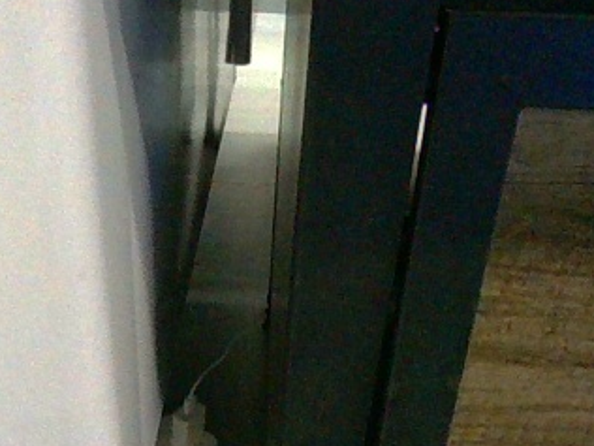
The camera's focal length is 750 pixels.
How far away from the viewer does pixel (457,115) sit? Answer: That's 0.252 meters.
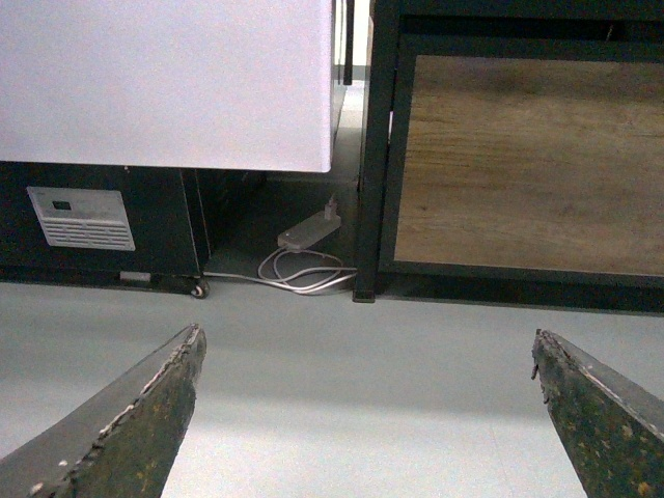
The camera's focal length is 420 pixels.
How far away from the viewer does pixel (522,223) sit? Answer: That's 0.862 meters.
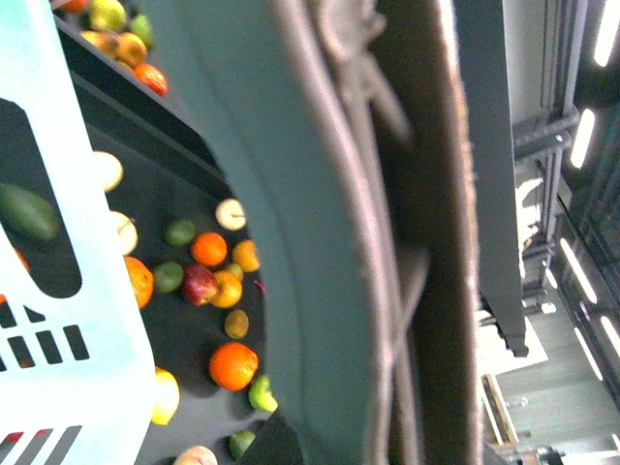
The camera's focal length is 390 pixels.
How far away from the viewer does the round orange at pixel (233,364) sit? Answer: That's 0.764 meters.
